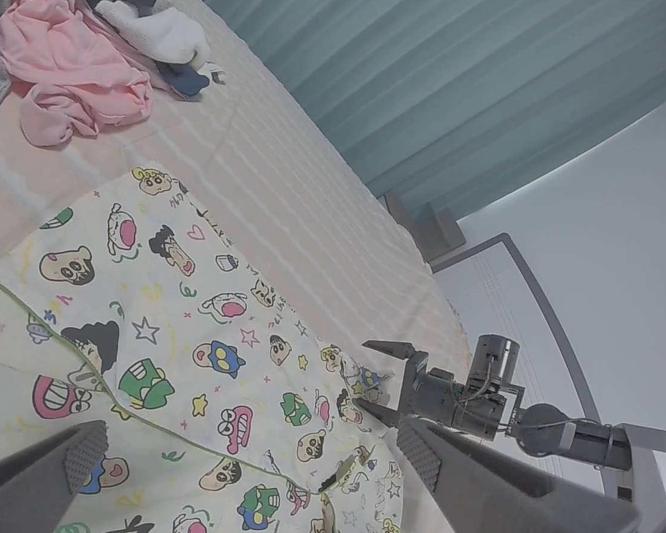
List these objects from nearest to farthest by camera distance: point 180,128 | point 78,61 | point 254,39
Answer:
point 78,61 < point 180,128 < point 254,39

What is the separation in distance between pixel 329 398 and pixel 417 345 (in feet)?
1.43

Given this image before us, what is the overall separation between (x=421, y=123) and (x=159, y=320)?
5.073 feet

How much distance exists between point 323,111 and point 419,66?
19.51 inches

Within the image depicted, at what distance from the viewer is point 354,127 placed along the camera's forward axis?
4.870 feet

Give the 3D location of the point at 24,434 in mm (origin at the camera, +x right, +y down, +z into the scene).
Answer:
(-185, 109, 116)

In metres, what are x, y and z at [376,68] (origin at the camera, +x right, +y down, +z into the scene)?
(0.234, -0.886, 1.300)

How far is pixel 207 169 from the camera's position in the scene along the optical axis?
0.43m

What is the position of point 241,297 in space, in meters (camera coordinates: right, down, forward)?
(-0.109, 0.037, 0.362)

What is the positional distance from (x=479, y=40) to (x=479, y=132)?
1.454ft

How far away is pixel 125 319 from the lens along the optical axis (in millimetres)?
222

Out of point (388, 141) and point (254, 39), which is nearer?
point (254, 39)

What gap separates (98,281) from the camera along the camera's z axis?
213mm

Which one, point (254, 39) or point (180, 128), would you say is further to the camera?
point (254, 39)

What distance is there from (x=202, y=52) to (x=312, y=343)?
48.6 centimetres

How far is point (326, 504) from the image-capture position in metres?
0.33

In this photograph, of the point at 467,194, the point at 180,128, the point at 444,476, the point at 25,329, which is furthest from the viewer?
the point at 467,194

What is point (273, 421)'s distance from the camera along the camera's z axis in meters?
0.32

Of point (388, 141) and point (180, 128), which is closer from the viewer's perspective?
point (180, 128)

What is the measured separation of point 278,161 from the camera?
0.69 meters

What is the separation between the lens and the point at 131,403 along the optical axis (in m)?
0.19

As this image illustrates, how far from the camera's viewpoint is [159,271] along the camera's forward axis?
27.9 cm

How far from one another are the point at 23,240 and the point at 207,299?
192 mm
